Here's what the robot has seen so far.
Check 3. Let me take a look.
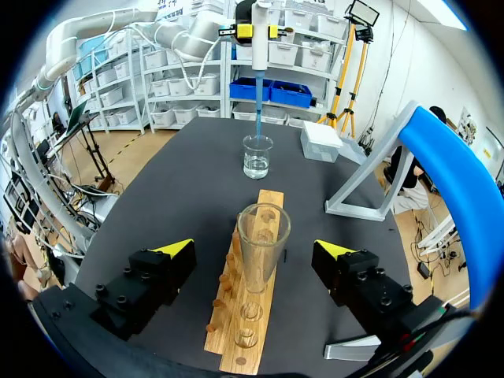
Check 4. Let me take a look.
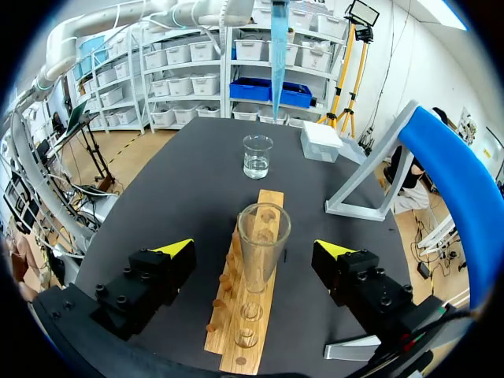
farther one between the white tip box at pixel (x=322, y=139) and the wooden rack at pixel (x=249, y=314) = the white tip box
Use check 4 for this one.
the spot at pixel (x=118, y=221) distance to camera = 261 mm
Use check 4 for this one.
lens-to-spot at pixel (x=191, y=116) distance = 1874 mm
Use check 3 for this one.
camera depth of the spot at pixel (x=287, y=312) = 185 mm
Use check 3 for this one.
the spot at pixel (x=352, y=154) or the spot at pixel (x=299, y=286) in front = the spot at pixel (x=299, y=286)
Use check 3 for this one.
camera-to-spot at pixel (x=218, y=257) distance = 246 mm
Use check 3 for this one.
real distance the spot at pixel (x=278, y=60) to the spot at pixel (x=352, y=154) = 1319 mm
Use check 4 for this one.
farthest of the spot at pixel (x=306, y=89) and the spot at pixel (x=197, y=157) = the spot at pixel (x=306, y=89)
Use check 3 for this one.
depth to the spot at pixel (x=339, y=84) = 1234 mm
